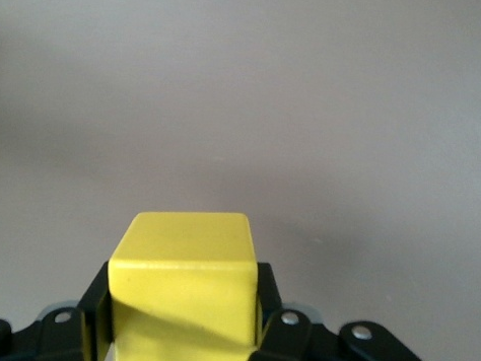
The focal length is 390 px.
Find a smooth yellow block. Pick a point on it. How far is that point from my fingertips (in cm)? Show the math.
Where the fingertips would meet: pixel (189, 284), depth ~ 16.4 cm
Smooth yellow block: pixel (183, 267), depth ~ 12.8 cm
Ahead = object depth - fingertip depth = 12.8 - 16.4 = -3.6 cm
Right of the fingertips ~ 0.0 cm
Down from the fingertips ~ -1.9 cm
Distance = sqrt(ahead**2 + right**2 + down**2) = sqrt((-3.6)**2 + 0.0**2 + (-1.9)**2) = 4.1 cm
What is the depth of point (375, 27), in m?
0.36
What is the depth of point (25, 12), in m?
0.39
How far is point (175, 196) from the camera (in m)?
0.40
